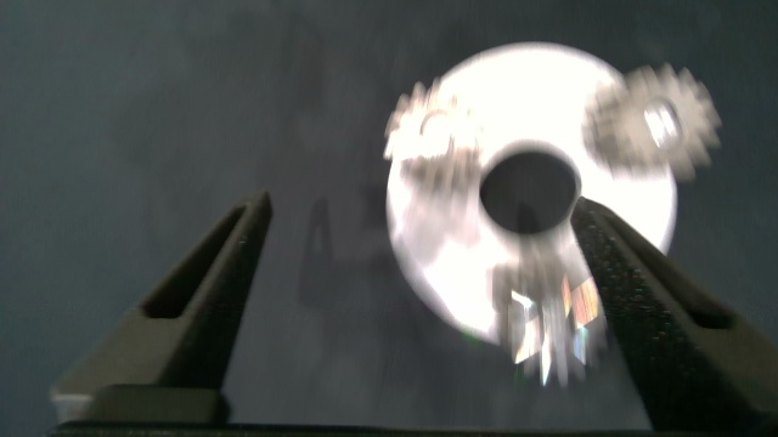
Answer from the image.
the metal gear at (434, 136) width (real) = 5 centimetres.
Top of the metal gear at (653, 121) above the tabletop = 4 centimetres.
